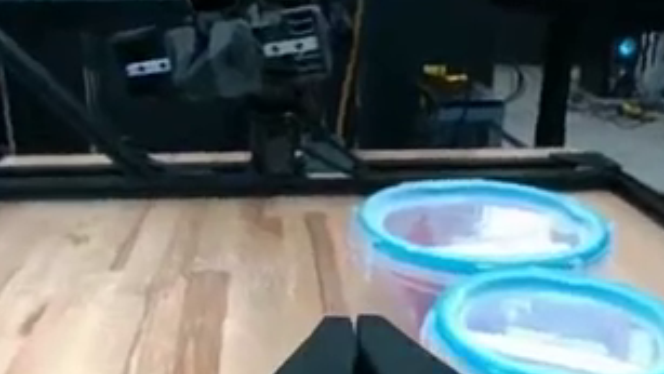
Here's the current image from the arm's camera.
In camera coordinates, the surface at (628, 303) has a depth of 12.3 inches.
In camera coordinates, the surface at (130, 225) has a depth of 26.8 inches.
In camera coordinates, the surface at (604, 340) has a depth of 11.6 inches.
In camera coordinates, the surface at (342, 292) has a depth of 21.0 inches.
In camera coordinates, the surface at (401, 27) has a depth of 105.8 inches.
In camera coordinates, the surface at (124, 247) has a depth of 24.5 inches.
